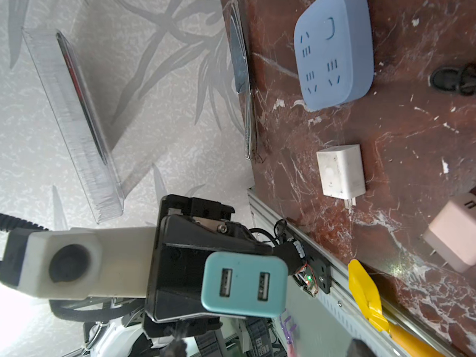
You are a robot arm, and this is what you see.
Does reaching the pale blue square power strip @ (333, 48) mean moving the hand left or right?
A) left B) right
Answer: B) right
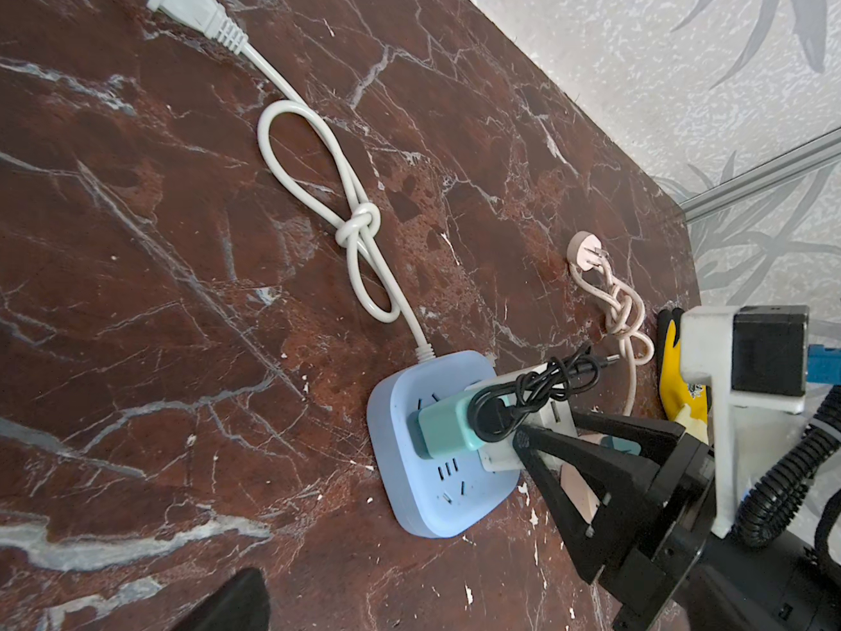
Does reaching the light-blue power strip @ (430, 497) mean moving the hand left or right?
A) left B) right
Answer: A) left
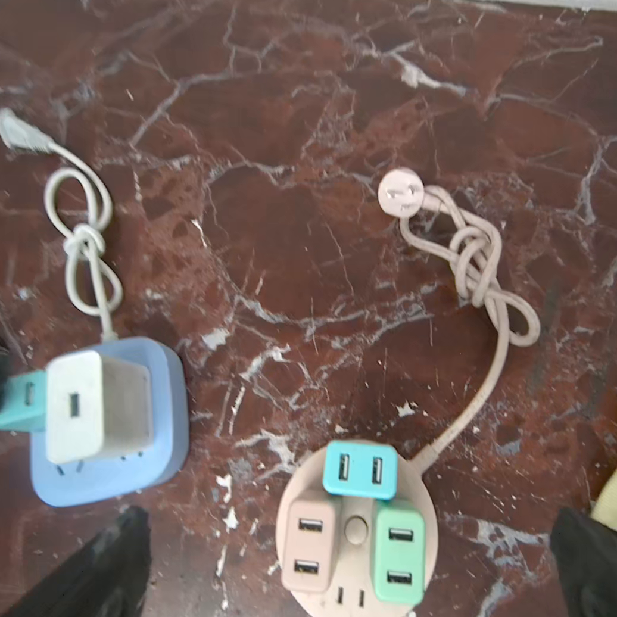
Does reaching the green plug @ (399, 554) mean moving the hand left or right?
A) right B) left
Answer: A) right
